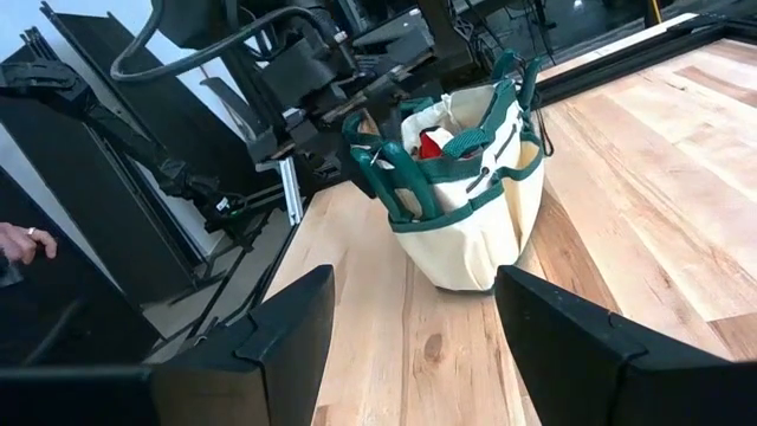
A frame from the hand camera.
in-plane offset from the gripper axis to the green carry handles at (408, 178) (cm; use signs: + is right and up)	0.6, -2.4
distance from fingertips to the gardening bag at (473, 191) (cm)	20.7
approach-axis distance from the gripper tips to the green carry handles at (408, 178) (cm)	19.4
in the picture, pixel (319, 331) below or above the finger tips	below
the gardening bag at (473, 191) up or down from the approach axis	down
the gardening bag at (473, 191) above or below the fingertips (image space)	above
